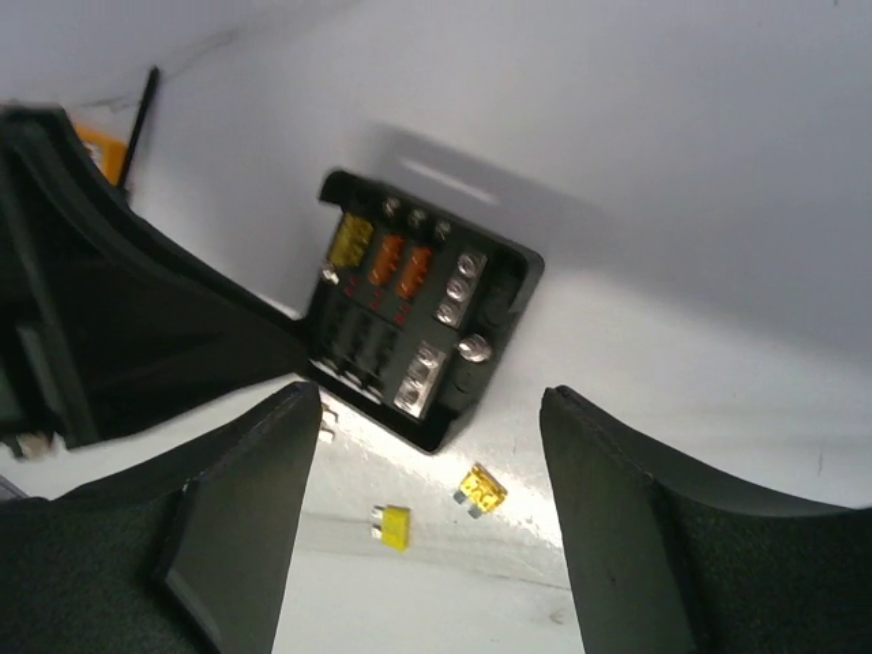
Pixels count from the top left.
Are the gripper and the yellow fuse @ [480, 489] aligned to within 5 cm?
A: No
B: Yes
A
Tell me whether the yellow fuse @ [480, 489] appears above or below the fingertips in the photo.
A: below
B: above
A
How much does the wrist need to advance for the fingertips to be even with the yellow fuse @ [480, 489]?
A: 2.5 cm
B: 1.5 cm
B
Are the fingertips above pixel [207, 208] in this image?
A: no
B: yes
A
